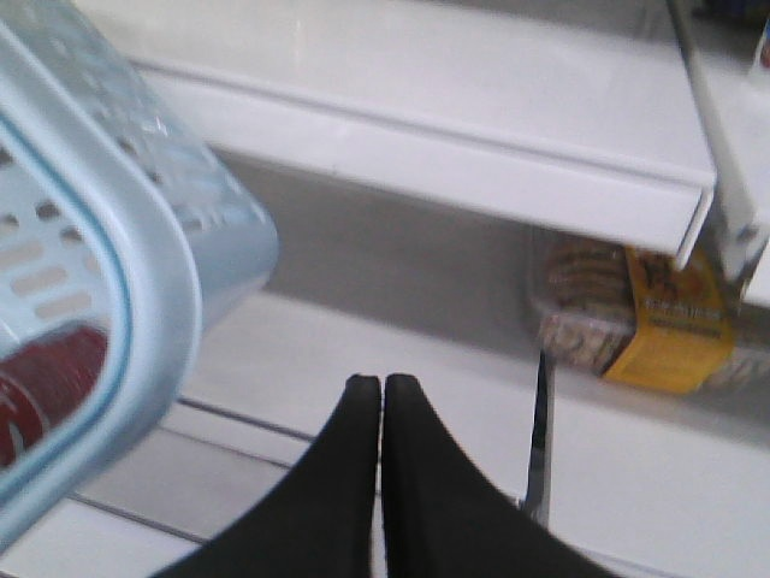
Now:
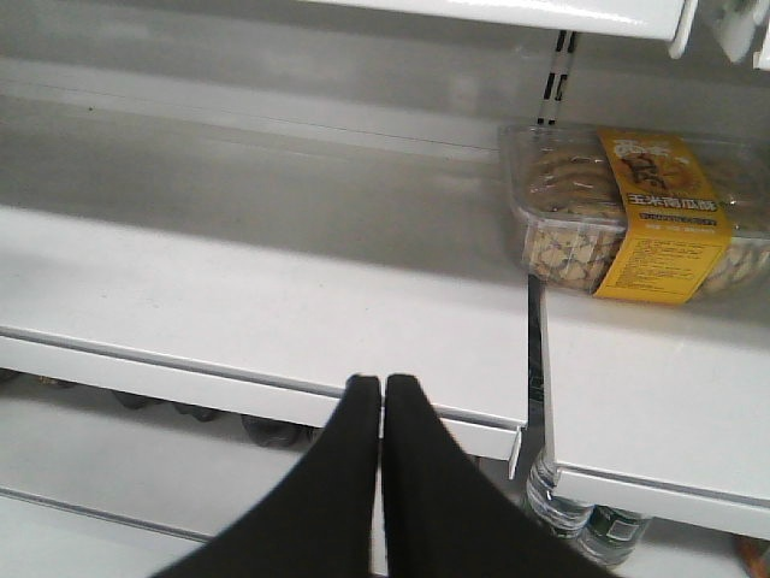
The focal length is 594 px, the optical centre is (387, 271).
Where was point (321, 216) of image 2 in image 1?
[353, 272]
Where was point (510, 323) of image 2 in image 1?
[519, 397]
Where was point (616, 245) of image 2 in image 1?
[625, 340]
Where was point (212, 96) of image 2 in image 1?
hidden
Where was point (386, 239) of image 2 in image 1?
[412, 301]
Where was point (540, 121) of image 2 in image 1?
hidden
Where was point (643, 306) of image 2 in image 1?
[646, 393]
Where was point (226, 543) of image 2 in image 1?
on the gripper
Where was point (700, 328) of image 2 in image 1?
[698, 421]
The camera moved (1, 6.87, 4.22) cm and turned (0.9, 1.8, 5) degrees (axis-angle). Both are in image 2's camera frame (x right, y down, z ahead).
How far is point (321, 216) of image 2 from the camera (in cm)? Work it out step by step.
In image 1: (353, 272)
Lens distortion: small
Without the rotation = (353, 272) rotated by (-0.9, -1.8, -5) degrees = (335, 285)
Shift in y = 285 - 216 = 69 px
Pixels from centre = 285 - 271 = 14 px
Depth = (focal length * move down - pixels from centre * move ahead) / shift = (594 * 6.87 - 14 * 4.22) / 69 = (4080.78 - 59.08) / 69 = 4021.7 / 69 = 58.3 cm
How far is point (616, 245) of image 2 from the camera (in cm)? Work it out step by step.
In image 1: (625, 340)
Lens distortion: small
Without the rotation = (625, 340) rotated by (-0.9, -1.8, -5) degrees = (609, 329)
Shift in y = 329 - 245 = 84 px
Pixels from centre = 329 - 271 = 58 px
Depth = (focal length * move down - pixels from centre * move ahead) / shift = (594 * 6.87 - 58 * 4.22) / 84 = (4080.78 - 244.76) / 84 = 3836.02 / 84 = 45.7 cm
